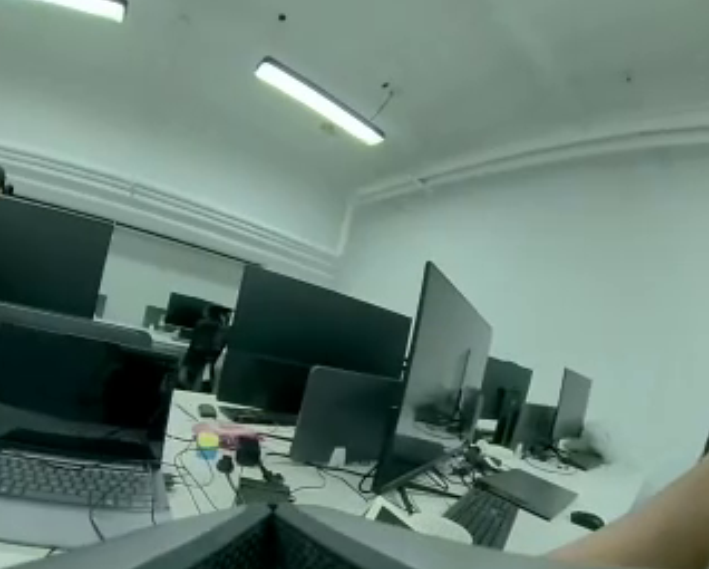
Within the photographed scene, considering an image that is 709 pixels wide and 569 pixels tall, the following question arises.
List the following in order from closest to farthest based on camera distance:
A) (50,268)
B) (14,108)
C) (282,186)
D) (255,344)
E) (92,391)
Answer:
(92,391)
(50,268)
(255,344)
(14,108)
(282,186)

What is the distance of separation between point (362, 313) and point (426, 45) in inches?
96.68

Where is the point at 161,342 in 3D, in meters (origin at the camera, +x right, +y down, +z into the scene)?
(-1.541, 0.440, 2.374)

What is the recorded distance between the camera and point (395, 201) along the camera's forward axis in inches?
149.86

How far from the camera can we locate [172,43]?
234.0cm

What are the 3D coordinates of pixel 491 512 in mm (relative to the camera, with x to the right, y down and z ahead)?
(352, 514, 689)

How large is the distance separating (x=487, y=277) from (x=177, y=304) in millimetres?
2689

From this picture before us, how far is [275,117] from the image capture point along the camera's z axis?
324.9 cm

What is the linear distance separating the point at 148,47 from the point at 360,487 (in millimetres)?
3483

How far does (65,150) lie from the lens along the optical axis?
2173 millimetres

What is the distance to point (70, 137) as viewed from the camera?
7.212 feet

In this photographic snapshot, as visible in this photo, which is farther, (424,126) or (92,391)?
(424,126)

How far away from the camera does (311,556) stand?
0.07m

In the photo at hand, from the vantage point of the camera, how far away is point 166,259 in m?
3.11

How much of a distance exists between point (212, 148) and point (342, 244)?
5.868 ft

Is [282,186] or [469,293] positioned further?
[282,186]

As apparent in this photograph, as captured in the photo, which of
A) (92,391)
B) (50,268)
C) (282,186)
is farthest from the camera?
(282,186)

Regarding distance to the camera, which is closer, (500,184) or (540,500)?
(540,500)

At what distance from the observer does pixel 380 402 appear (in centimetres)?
83.9

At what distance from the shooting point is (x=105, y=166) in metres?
2.41

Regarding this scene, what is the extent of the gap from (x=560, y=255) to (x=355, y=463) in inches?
92.48

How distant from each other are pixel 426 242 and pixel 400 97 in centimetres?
134.4

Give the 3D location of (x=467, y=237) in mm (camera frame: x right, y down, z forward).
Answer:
(1000, -423, 3072)
